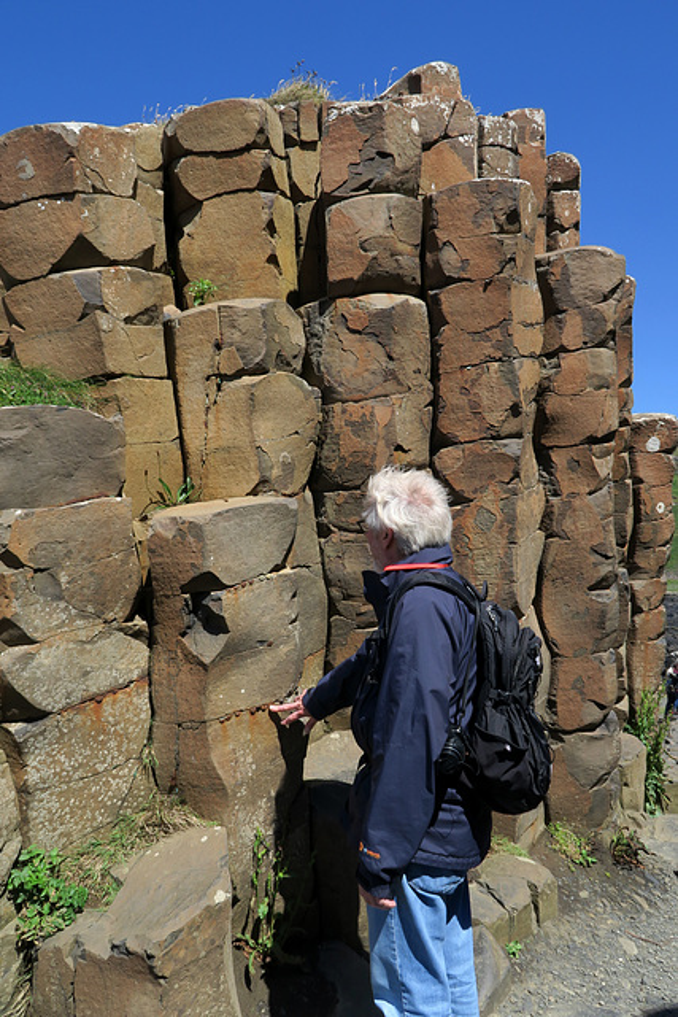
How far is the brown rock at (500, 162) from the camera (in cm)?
648.4
